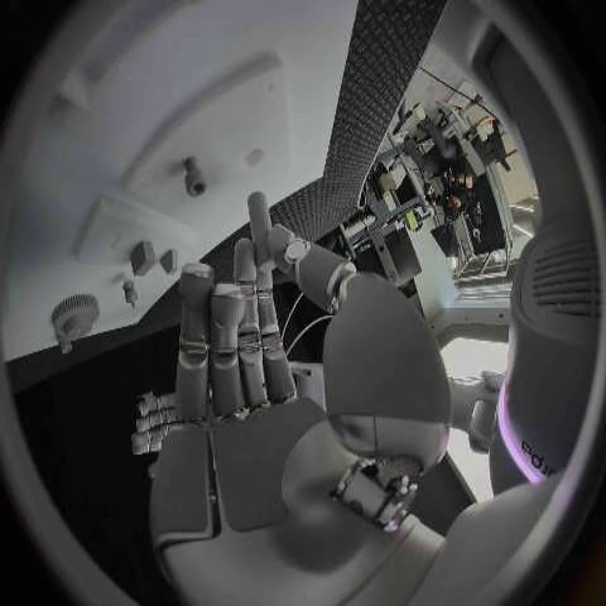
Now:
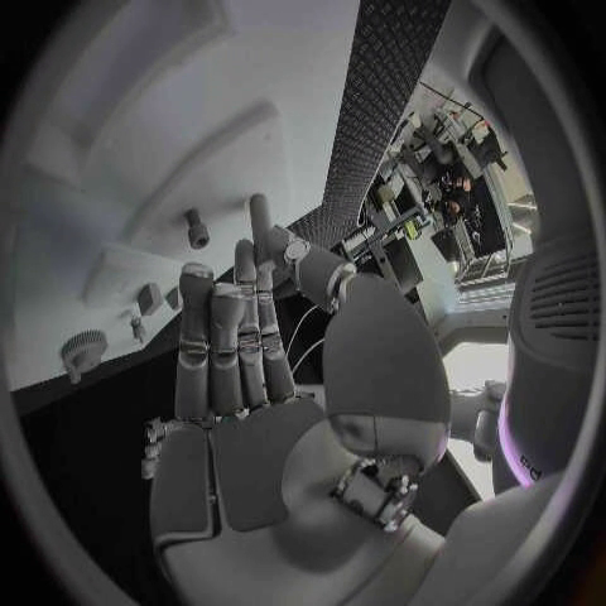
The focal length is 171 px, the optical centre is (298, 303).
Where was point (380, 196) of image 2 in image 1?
[381, 185]
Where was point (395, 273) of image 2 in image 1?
[395, 263]
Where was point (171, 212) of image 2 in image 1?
[168, 160]
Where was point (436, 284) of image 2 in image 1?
[434, 278]
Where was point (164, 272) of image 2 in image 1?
[160, 227]
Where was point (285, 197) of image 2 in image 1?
[286, 161]
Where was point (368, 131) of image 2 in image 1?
[371, 102]
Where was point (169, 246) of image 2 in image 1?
[165, 198]
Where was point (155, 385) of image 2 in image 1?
[150, 364]
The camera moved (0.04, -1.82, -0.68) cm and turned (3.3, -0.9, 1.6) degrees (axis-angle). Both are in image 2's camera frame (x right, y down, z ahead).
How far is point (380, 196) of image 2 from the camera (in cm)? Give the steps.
In image 1: (381, 185)
Lens distortion: too large to triangulate
Estimated depth ≈ 120.2 cm
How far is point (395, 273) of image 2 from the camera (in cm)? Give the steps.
In image 1: (395, 263)
Lens distortion: too large to triangulate
Estimated depth ≈ 125.2 cm
